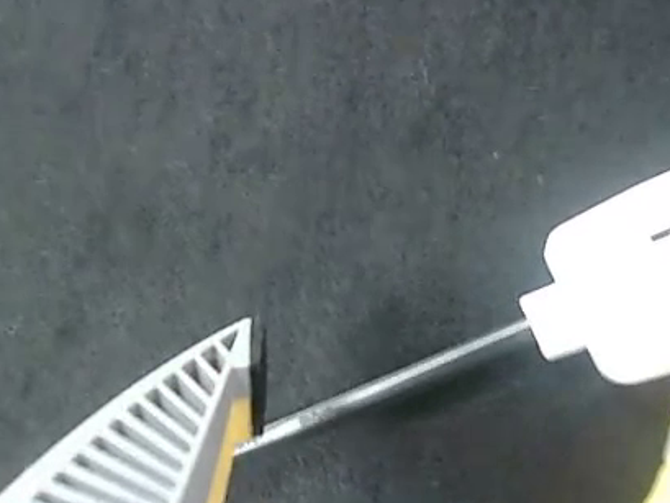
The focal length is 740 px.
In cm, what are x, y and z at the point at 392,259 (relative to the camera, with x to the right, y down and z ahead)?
(1.1, 0.2, 14.9)

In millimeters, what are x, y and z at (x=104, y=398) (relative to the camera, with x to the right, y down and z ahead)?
(-49, 31, 158)

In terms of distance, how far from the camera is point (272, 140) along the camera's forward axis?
15.9 centimetres

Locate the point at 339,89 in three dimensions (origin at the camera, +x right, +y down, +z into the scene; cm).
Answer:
(0.1, -3.5, 15.7)

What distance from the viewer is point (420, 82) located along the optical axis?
154 millimetres

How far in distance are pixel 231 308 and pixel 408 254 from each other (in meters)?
0.038

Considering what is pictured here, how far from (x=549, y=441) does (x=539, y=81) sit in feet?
0.225

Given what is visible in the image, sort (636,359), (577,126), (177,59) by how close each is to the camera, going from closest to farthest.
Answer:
1. (636,359)
2. (577,126)
3. (177,59)

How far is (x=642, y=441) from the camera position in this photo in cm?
13.5

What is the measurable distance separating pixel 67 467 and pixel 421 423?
72 mm

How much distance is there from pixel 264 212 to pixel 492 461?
6.6 centimetres

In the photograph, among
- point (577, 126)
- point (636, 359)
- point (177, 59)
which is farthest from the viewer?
point (177, 59)

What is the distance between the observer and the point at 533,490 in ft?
0.451

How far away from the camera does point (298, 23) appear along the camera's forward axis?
0.162 metres

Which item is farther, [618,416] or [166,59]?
[166,59]

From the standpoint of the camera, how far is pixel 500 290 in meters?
0.144

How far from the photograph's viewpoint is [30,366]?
162 millimetres

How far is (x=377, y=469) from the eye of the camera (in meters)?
0.144

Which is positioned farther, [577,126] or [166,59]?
[166,59]

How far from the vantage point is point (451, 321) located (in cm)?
14.5

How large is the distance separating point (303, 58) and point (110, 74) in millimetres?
46

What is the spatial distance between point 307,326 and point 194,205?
3.7cm

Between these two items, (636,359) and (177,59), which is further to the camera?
(177,59)
